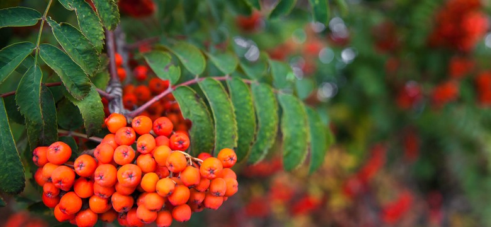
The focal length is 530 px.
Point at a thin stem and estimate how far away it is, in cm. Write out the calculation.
Pixel: (79, 135)
Endpoints: (58, 130), (101, 140)
Apparent span = sqrt((101 - 58)^2 + (140 - 130)^2) = 44 px
True span: about 1.9 cm
Distance = focal length * true span / apparent span = 530 * 1.9 / 44 = 22.9 cm
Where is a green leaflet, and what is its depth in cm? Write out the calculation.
Pixel: (243, 116)
Endpoints: (238, 78), (247, 156)
Apparent span = sqrt((247 - 238)^2 + (156 - 78)^2) = 79 px
True span: about 3.7 cm
Distance = focal length * true span / apparent span = 530 * 3.7 / 79 = 24.8 cm
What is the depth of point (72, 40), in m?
0.213
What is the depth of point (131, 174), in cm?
19.9
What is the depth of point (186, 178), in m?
0.203
